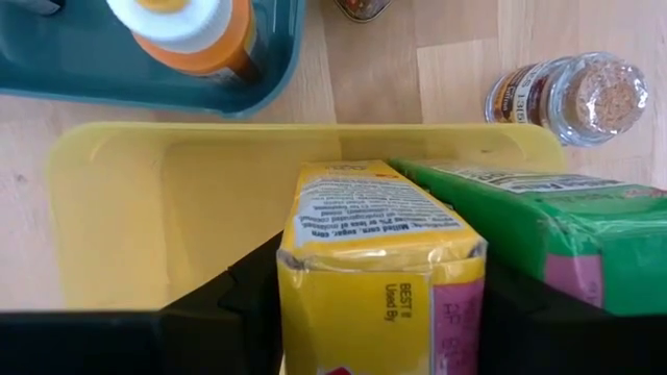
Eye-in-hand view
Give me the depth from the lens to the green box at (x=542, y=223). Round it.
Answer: Approx. 3 inches
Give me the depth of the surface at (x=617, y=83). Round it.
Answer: Approx. 5 inches
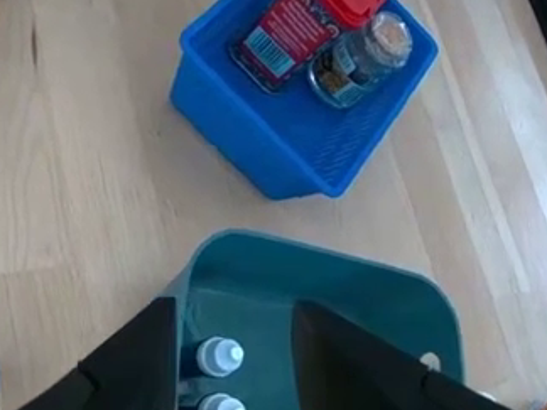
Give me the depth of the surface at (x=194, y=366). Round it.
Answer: Approx. 10 inches
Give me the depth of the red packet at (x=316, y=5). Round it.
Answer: Approx. 12 inches
